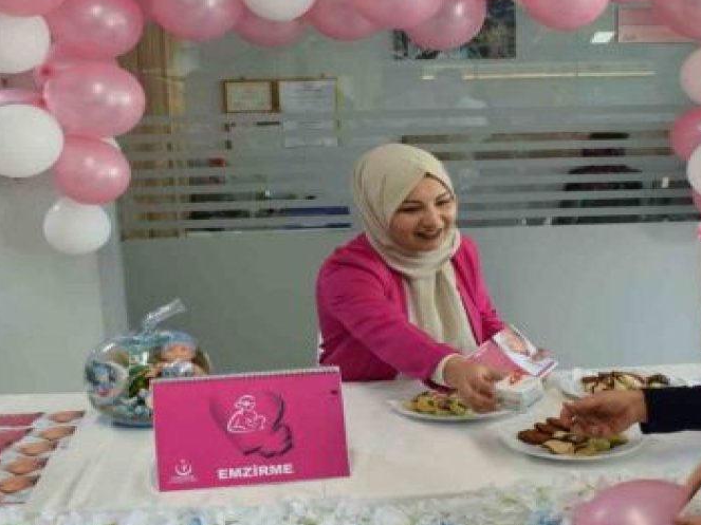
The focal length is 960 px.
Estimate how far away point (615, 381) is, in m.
1.976
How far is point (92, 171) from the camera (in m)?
2.814
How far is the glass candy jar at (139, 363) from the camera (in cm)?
174.1
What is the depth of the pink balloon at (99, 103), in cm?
270.5
